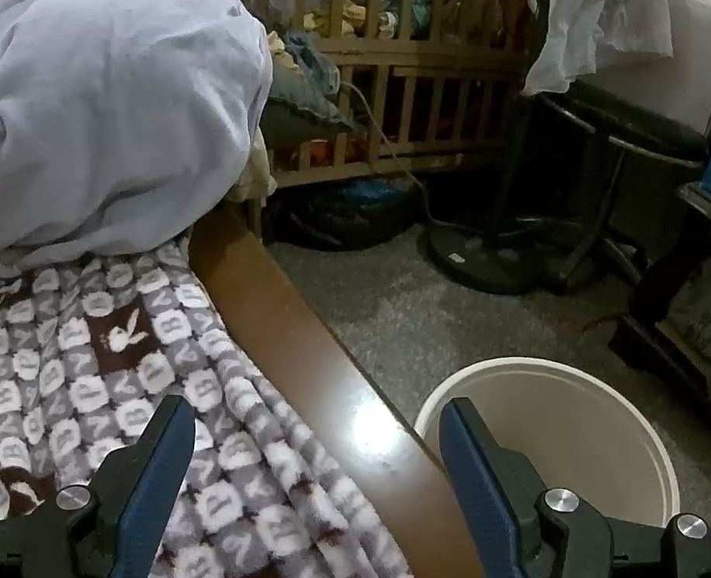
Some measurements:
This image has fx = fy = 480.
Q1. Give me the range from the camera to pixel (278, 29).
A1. 827 millimetres

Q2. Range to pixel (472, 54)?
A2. 1081 millimetres

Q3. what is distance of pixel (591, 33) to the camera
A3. 804 millimetres

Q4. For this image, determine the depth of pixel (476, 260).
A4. 1198 millimetres

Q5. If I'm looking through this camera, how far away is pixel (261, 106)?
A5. 396 millimetres

